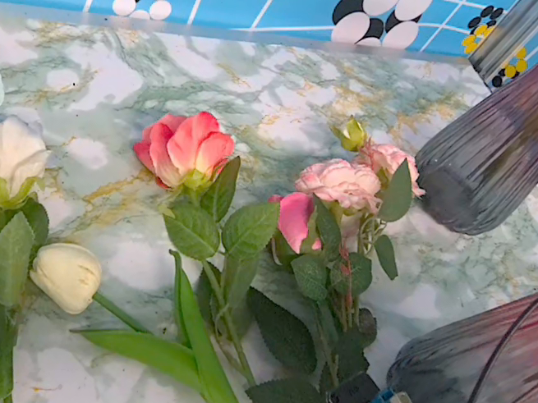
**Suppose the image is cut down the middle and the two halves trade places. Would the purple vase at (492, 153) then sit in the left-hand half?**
Yes.

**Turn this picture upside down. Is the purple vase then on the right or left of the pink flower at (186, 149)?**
Left.

